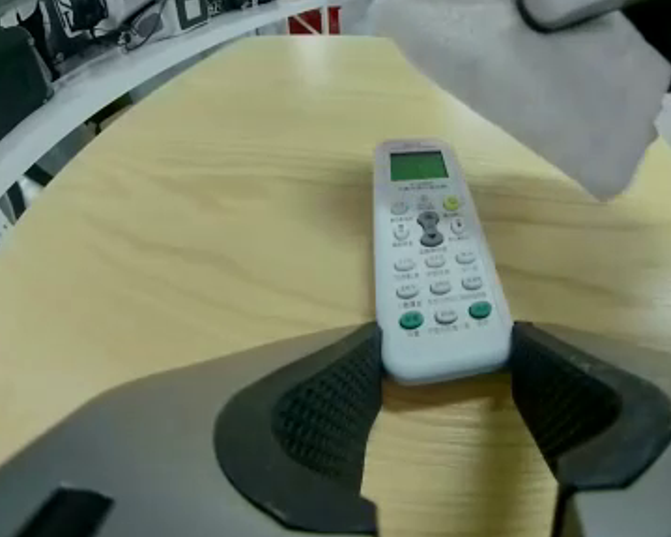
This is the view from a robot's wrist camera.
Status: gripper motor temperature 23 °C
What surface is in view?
It is a light, yellowish wood-grain tabletop.

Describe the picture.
A gripper with black textured fingertips is around the near end of a white remote control on a light wooden table, with a pale grey cloth-like item at the upper right.

the point at (x=419, y=345) further than 18 centimeters from cam
No

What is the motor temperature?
The gripper motor temperature is 23 °C.

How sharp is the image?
Somewhat soft and slightly blurry.

